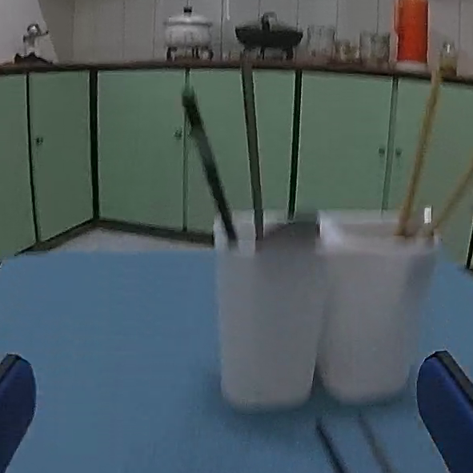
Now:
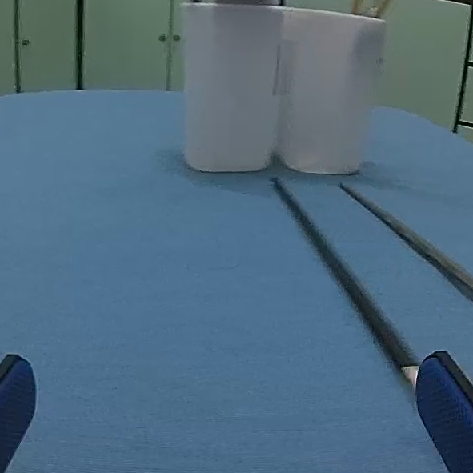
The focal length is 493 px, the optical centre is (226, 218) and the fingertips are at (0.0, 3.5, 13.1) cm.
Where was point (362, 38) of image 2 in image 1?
[413, 269]
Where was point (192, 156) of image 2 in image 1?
[230, 383]
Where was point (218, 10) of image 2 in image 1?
[258, 258]
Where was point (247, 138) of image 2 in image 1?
[291, 381]
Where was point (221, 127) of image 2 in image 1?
[260, 364]
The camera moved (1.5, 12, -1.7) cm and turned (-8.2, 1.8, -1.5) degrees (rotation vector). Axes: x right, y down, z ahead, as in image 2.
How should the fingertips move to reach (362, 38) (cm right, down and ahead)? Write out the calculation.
In image 1: (413, 269)
Lens distortion: too large to triangulate
Estimated depth ≈ 31.8 cm
Right of the camera ≈ 9.5 cm
Down from the camera ≈ -12.6 cm
Offset = (right, down, depth) − fingertips = (9.5, -12.6, 31.8) − (0.0, 3.5, 13.1) = (9.5, -16.1, 18.7) cm
Between the fingers? no
